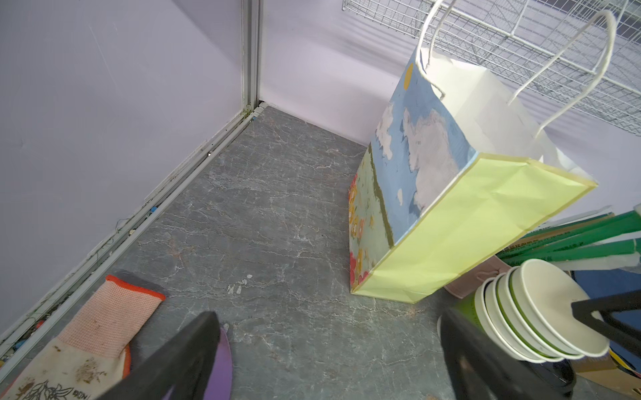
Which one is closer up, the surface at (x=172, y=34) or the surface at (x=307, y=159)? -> the surface at (x=172, y=34)
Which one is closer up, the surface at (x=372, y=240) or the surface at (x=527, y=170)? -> the surface at (x=527, y=170)
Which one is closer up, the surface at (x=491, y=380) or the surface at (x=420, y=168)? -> the surface at (x=491, y=380)
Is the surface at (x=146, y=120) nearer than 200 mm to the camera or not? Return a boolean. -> false
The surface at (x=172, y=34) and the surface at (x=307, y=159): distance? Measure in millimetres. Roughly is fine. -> 299 mm
